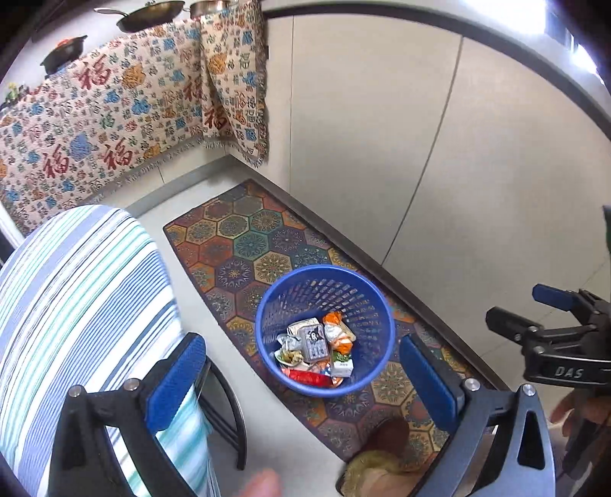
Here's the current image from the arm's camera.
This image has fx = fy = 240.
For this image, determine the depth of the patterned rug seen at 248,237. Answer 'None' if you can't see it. Around 32.9 inches
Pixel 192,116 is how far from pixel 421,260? Around 38.3 inches
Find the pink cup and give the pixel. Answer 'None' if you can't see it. None
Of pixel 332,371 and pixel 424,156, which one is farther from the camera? Pixel 332,371
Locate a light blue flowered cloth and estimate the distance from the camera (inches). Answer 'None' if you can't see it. None
